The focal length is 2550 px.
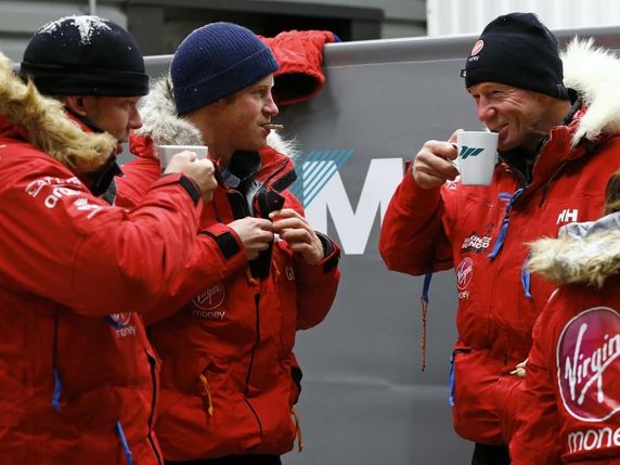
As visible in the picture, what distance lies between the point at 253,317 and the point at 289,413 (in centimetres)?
46

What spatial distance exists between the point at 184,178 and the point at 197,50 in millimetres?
1665

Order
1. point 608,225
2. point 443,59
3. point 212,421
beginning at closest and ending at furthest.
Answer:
1. point 608,225
2. point 212,421
3. point 443,59

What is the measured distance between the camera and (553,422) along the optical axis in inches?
248

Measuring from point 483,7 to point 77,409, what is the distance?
18.5 feet

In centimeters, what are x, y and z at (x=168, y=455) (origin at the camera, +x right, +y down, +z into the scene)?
(-41, 65, 746)

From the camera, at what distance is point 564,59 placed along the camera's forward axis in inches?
324

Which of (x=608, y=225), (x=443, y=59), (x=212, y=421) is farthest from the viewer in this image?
(x=443, y=59)

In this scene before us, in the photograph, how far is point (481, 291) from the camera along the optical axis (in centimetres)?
770

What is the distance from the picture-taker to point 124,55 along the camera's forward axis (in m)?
6.39

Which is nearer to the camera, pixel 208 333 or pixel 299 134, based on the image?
pixel 208 333

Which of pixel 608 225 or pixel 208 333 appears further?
pixel 208 333

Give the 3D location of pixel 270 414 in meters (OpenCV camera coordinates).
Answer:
(-0.12, 0.54, 7.62)

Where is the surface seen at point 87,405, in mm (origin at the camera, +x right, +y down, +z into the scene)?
(-534, 415, 6112)

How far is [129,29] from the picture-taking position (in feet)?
54.1

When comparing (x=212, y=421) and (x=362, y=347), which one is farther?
(x=362, y=347)

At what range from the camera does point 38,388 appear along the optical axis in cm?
595

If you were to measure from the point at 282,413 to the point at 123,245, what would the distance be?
2120mm

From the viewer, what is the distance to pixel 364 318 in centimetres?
949

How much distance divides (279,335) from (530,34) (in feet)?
3.97

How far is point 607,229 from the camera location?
592cm

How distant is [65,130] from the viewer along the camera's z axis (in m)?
5.99

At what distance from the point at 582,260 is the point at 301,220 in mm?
1954
